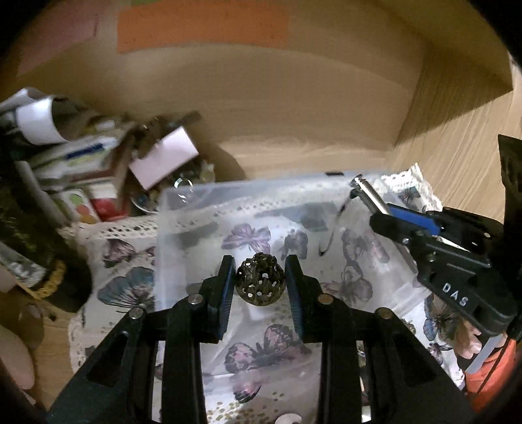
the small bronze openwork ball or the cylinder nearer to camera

The small bronze openwork ball

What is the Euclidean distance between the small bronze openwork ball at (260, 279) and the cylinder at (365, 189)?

4.7 inches

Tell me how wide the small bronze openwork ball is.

1.2 inches

